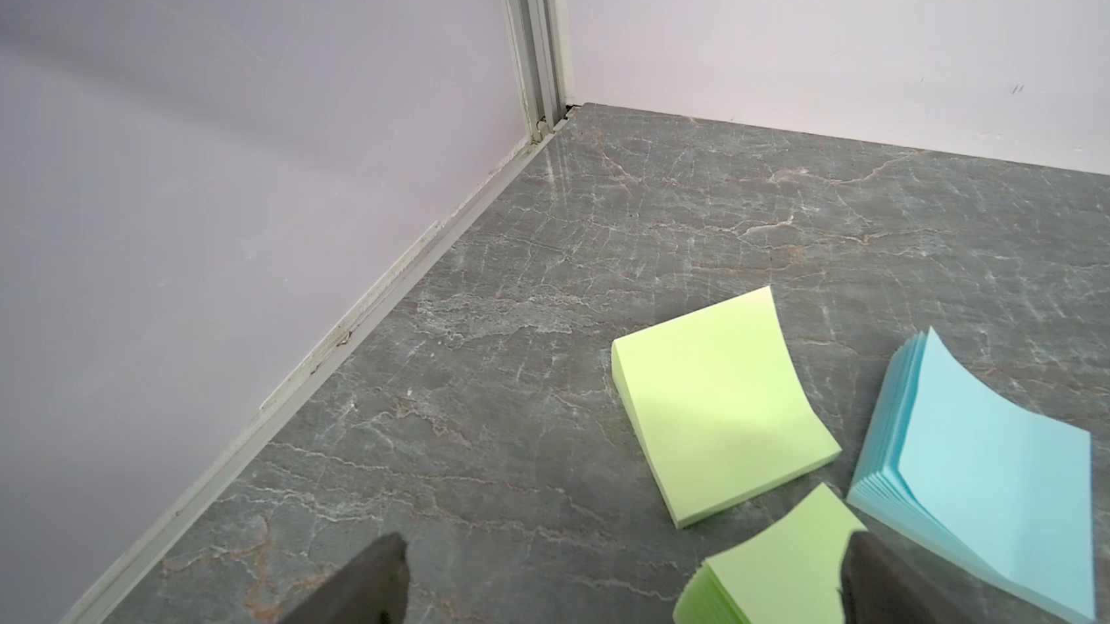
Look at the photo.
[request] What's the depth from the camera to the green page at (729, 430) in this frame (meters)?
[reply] 0.192 m
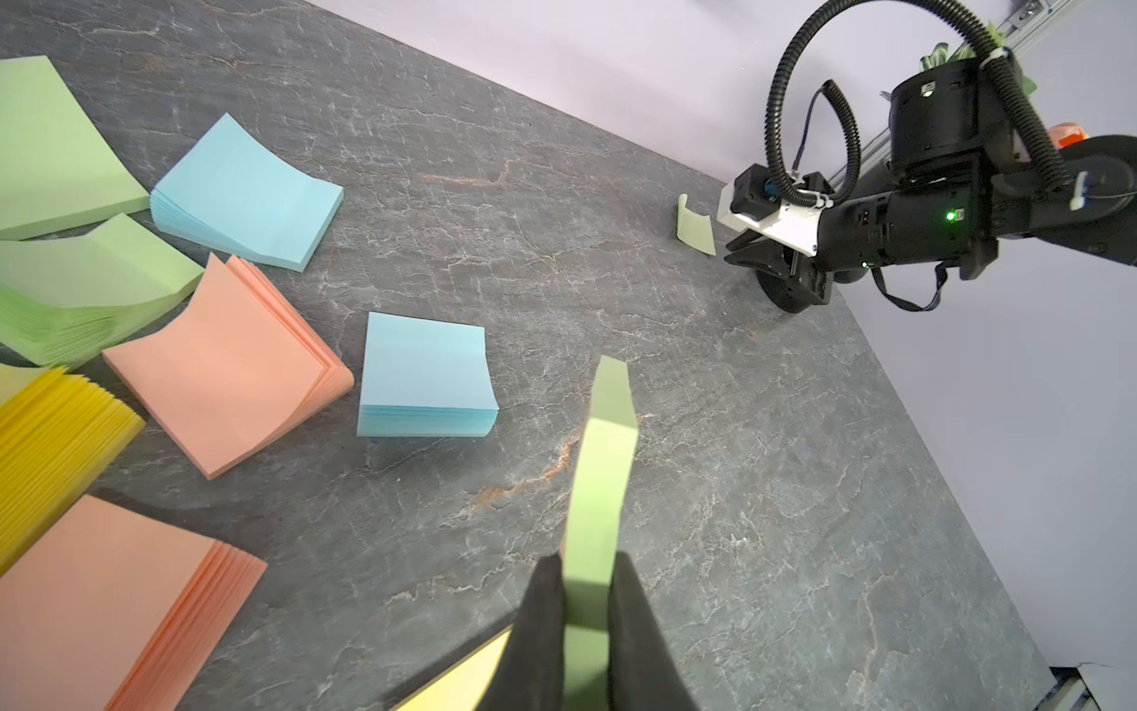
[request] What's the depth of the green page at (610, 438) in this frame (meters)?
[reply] 0.076 m
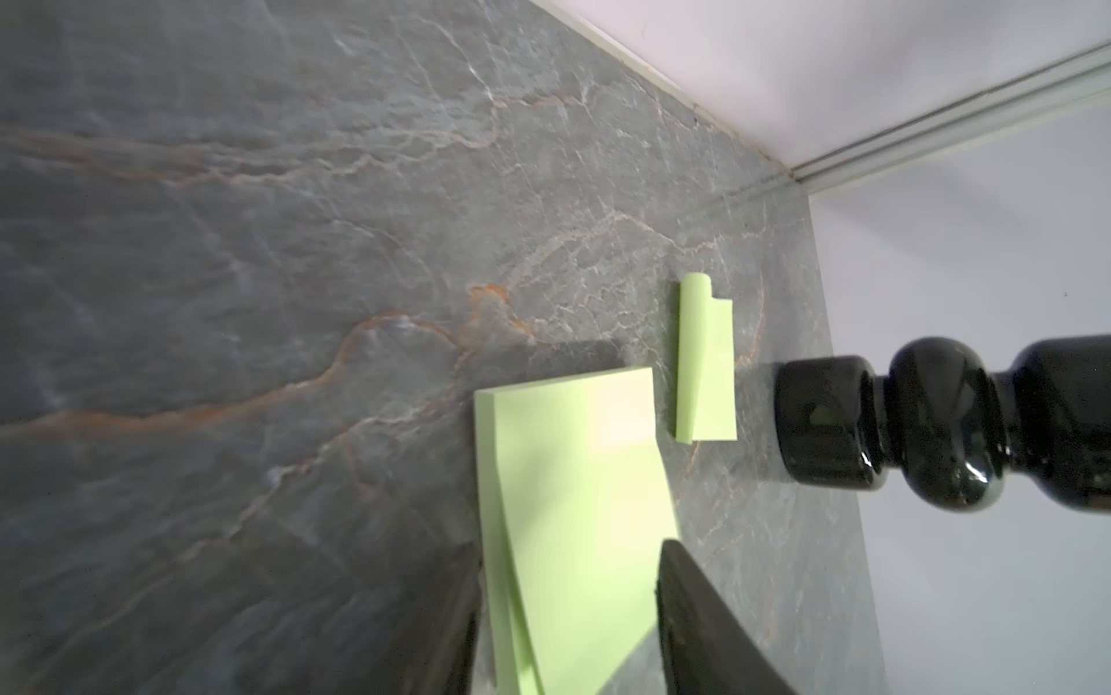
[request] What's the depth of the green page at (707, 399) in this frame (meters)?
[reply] 0.176 m
